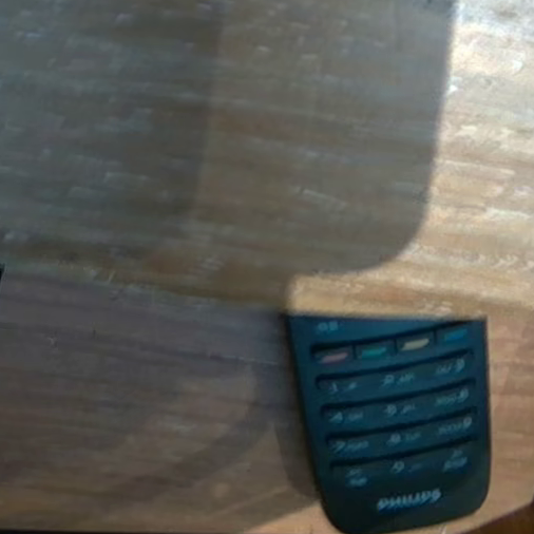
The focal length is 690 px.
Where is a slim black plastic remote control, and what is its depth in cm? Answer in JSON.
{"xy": [396, 416], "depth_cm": 17.1}
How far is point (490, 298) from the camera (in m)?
0.069
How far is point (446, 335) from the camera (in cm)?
16.6
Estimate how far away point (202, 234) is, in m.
0.065
